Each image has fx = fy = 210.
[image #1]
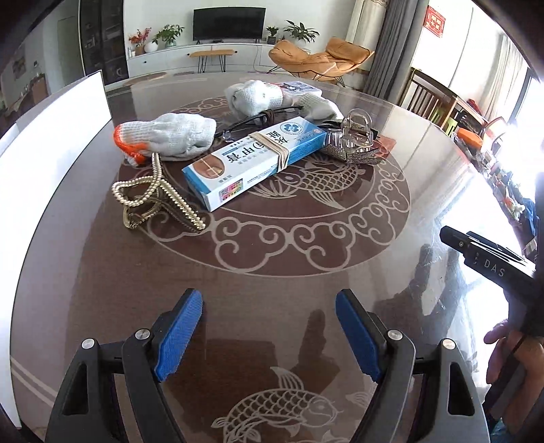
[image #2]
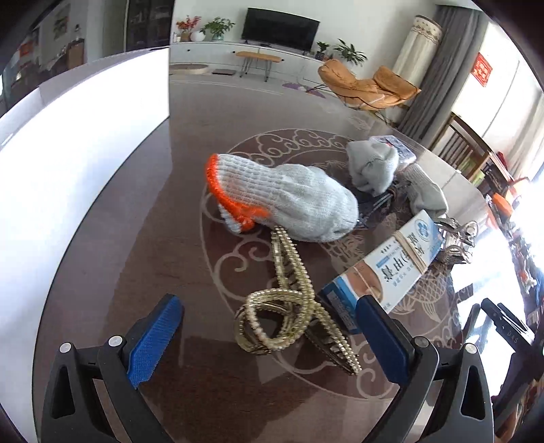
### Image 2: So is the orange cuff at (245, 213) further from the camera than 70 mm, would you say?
yes

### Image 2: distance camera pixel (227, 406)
It's roughly 87 mm from the lens.

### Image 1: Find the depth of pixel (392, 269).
155 mm from the camera.

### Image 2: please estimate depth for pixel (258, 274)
Depth: 135 mm.

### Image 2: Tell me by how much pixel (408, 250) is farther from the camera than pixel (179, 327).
by 30 mm

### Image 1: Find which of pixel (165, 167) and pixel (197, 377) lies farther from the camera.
Pixel (165, 167) is further.

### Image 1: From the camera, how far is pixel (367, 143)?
182 mm, roughly.

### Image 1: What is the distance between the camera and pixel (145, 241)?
Depth: 145 mm.

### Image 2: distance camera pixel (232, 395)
Approximately 91 mm.

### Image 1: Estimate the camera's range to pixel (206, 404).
Maybe 91 mm.

